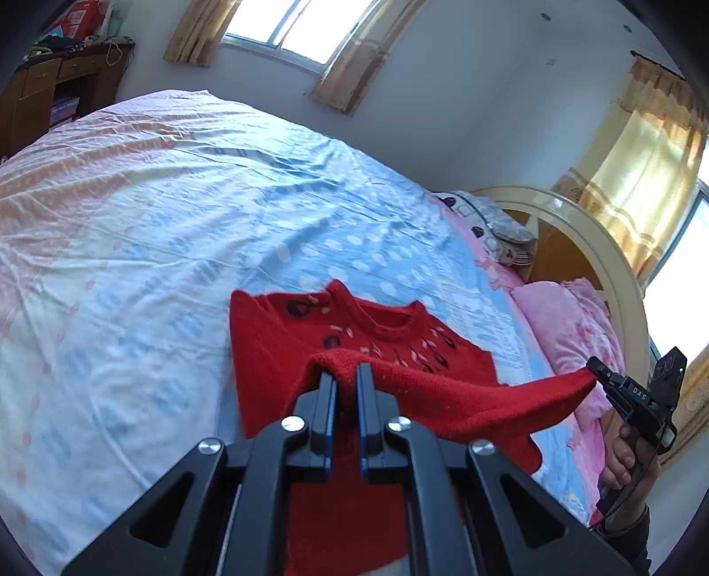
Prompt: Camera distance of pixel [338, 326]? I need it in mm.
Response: 314 mm

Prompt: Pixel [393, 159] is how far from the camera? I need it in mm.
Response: 1932 mm

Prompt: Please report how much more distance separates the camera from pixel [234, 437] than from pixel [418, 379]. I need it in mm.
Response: 35 mm

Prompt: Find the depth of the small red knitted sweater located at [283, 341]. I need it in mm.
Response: 241 mm

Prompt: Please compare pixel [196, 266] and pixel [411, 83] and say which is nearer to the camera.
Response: Pixel [196, 266]

